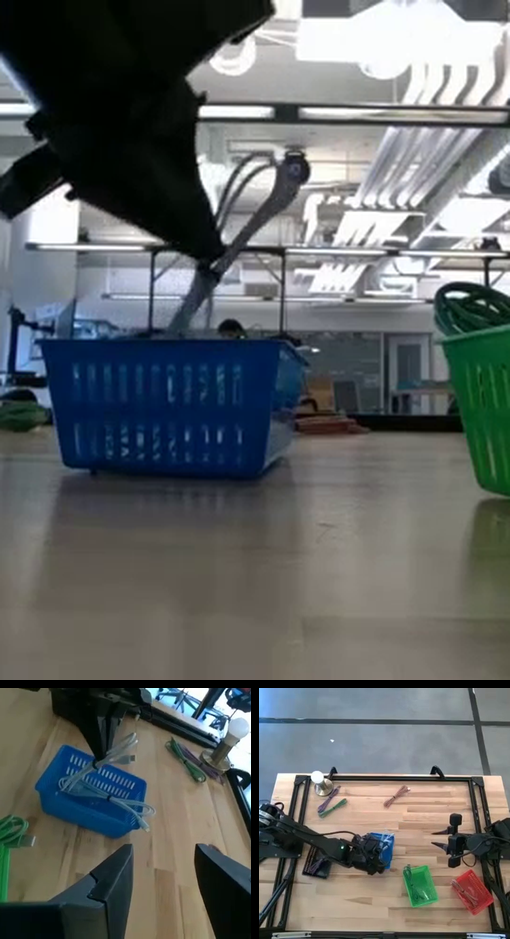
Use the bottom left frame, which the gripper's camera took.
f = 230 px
The straight-line distance between the gripper tips and the blue basket located at column 89, row 792 is 29cm.
